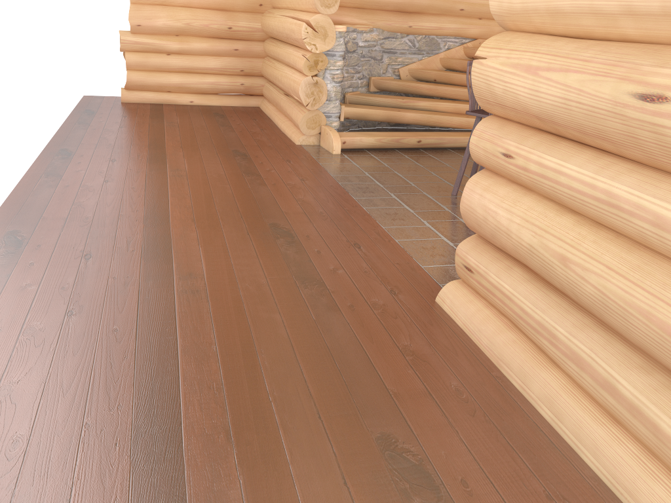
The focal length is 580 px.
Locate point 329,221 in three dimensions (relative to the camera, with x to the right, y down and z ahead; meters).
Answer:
(-0.05, -0.26, 4.98)

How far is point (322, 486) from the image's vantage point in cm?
219

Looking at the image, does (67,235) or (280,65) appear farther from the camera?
(280,65)

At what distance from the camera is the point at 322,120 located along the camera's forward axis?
25.0ft

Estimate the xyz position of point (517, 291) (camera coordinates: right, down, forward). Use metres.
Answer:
(0.94, 0.21, 3.01)

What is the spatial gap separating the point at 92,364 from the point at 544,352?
220 cm

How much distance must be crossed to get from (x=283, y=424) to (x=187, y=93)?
864 centimetres

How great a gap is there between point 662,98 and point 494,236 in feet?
4.08

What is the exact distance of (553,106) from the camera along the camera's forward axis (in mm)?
2619

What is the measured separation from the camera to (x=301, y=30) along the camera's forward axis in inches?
281

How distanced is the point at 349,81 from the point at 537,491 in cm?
719

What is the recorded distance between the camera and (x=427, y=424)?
2.57 metres

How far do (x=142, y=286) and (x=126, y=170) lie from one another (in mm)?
2761

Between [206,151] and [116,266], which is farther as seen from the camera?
[206,151]

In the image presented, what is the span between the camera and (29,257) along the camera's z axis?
3.88 m

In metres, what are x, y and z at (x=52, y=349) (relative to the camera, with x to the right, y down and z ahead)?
(-1.42, 0.49, 2.91)

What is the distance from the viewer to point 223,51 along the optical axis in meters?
9.86

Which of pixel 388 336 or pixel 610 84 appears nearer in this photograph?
pixel 610 84

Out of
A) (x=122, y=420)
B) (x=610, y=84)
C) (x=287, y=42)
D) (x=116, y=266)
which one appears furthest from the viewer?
(x=287, y=42)

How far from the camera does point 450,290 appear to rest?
3629 mm

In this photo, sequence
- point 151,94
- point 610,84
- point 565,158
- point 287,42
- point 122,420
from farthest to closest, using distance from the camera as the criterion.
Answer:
point 151,94 > point 287,42 > point 565,158 > point 122,420 > point 610,84

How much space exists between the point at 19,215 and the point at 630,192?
14.2 ft

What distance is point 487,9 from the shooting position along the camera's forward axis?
29.1 ft
